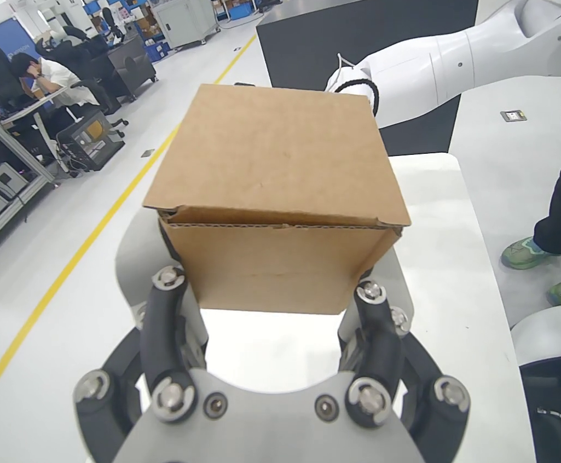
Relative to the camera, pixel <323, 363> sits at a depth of 388 millimetres.
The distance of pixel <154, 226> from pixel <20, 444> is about 1753 millimetres.
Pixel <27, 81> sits 2201 millimetres from the camera.
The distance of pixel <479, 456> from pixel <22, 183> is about 3514 millimetres.
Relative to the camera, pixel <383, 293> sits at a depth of 92 millimetres.
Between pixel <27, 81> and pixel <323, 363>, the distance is 3475 millimetres.
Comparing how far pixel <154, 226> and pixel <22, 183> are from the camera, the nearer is pixel <154, 226>.
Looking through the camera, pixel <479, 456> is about 277 millimetres away.
